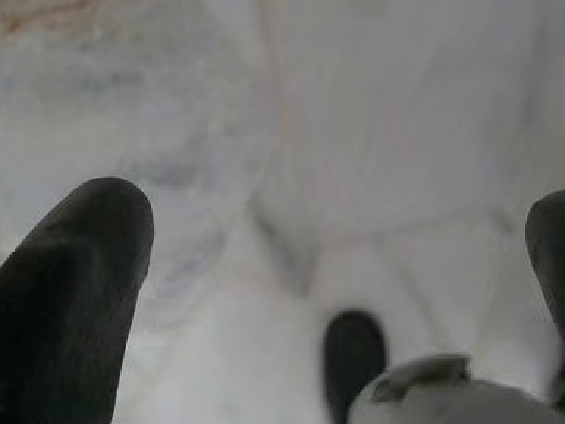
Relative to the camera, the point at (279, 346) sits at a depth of 63.5 centimeters.
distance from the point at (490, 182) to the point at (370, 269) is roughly 16.1 centimeters
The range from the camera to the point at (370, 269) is 63.6 centimeters.
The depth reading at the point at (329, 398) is 63.3 centimeters.
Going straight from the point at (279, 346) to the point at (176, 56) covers 32.7 centimeters.
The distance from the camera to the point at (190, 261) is 63.4 centimeters.
